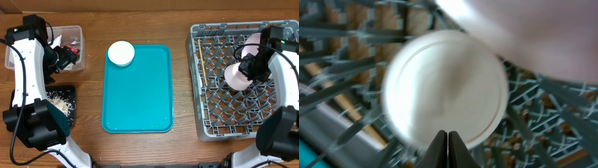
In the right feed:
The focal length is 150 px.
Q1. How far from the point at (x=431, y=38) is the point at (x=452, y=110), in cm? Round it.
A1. The distance is about 6 cm.

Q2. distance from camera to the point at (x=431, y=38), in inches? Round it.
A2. The point at (x=431, y=38) sits about 4 in away.

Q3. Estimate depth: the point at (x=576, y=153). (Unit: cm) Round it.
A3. 22 cm or so.

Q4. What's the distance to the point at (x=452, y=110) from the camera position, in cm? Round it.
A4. I'd estimate 12 cm.

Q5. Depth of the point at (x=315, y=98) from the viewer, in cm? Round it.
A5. Maybe 16 cm.

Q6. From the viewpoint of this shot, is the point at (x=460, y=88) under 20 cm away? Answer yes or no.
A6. yes

